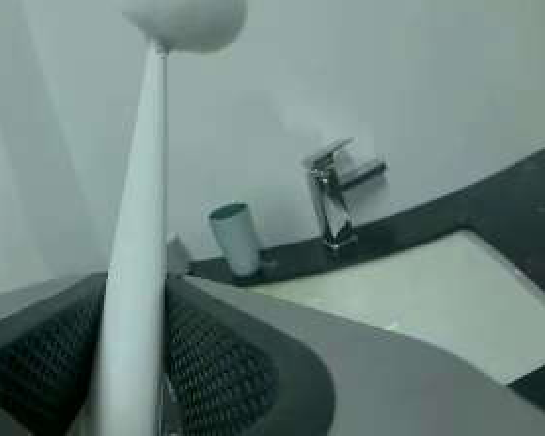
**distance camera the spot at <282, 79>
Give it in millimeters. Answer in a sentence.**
Measured from the camera, the spot at <282, 79> is 668 millimeters away.

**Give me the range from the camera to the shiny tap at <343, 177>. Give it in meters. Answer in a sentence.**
The shiny tap at <343, 177> appears at a camera distance of 0.742 meters.

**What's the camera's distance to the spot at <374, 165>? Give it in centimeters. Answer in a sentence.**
The distance from the camera to the spot at <374, 165> is 74.4 centimeters.

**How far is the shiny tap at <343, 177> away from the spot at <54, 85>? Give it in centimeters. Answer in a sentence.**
The distance separating the shiny tap at <343, 177> and the spot at <54, 85> is roughly 78.5 centimeters.

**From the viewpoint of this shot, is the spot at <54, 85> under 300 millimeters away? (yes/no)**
No.

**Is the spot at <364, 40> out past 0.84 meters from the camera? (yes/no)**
No.

